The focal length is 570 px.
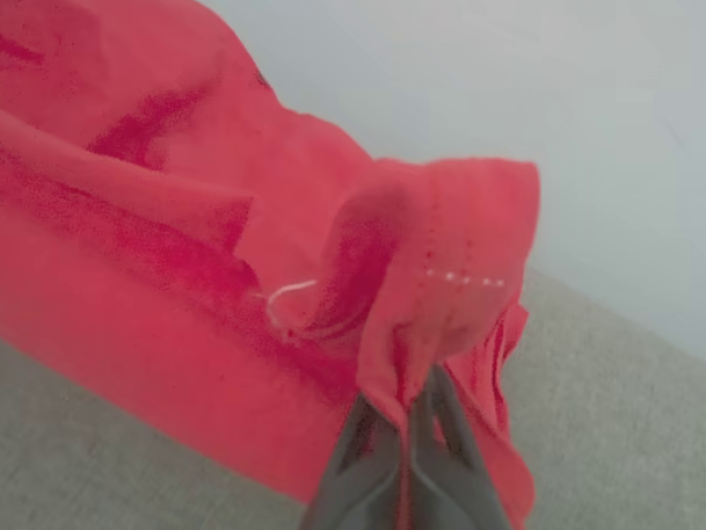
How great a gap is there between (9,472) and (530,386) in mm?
216

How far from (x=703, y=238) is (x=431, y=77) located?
0.214 meters

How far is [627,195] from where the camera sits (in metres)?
0.376

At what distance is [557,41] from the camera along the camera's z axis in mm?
327

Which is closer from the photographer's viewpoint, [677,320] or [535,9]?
[535,9]

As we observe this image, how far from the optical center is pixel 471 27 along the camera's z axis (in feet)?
1.115

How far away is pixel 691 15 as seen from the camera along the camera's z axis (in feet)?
0.952

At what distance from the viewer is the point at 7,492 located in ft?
0.658

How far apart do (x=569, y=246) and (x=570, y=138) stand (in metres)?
0.092

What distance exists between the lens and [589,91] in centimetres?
33.9

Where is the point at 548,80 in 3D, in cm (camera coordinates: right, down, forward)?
(11.9, -11.2, 34.4)

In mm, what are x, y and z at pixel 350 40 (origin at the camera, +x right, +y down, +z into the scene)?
(-1, -145, 376)

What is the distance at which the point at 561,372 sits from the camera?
0.280 m

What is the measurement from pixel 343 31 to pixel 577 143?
16.7cm

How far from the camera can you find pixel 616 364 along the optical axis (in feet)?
0.957

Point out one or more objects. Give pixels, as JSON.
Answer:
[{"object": "garment", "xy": [33, 180]}]
